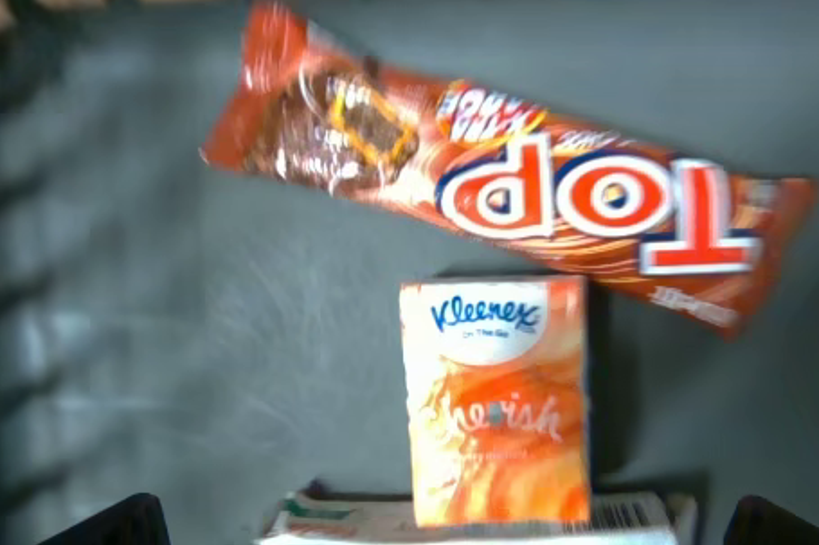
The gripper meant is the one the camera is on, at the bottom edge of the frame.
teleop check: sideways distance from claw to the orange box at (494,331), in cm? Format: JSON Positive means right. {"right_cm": 1.6}
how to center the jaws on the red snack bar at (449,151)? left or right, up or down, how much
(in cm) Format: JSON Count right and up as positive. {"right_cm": 0.3, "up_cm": 4.2}
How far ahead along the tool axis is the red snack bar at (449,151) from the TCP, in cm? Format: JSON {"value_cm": 10.4}
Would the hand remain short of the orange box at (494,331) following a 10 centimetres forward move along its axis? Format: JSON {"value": false}
